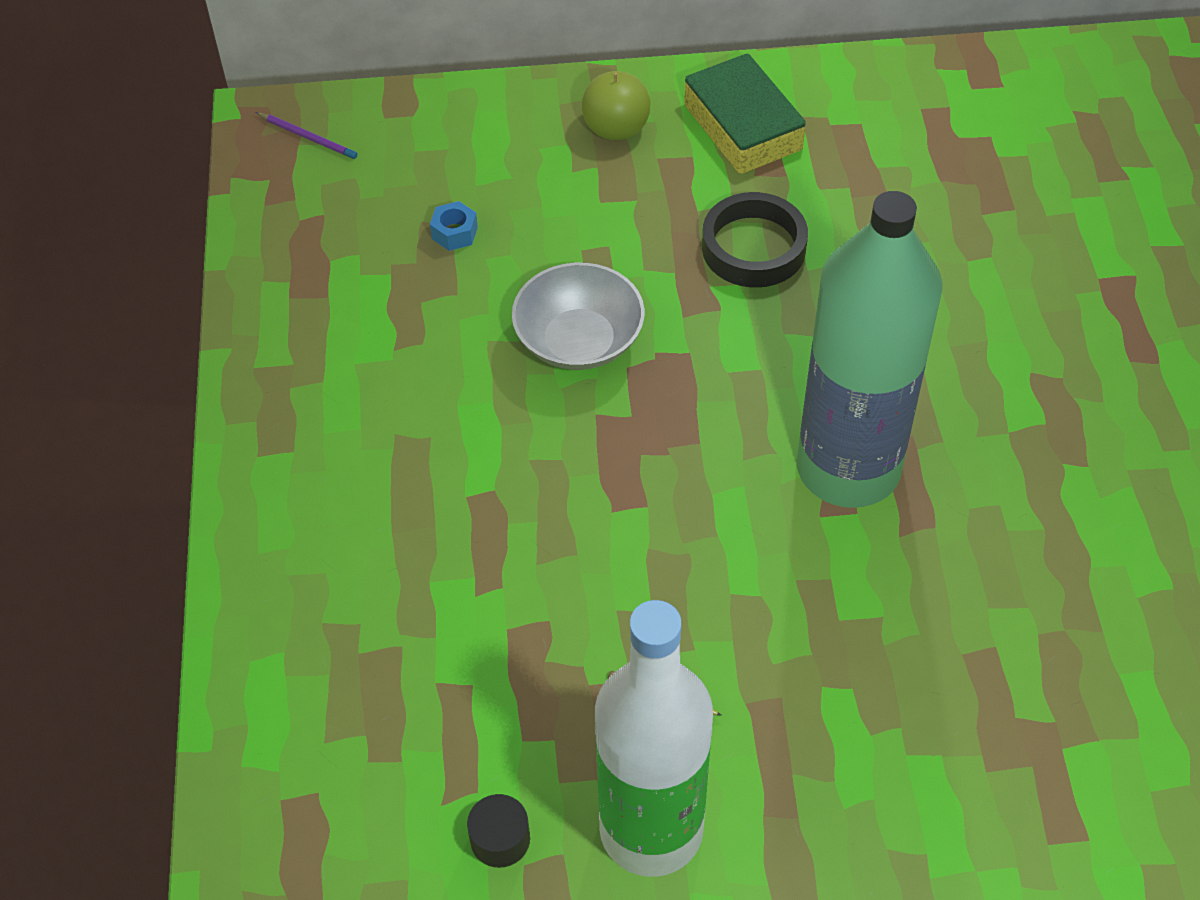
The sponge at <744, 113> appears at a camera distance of 5.4 ft.
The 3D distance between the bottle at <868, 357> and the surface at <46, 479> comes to 4.6 ft.
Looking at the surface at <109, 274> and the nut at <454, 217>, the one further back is the surface at <109, 274>.
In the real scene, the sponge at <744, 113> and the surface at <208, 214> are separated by 1.7 ft, point to point.
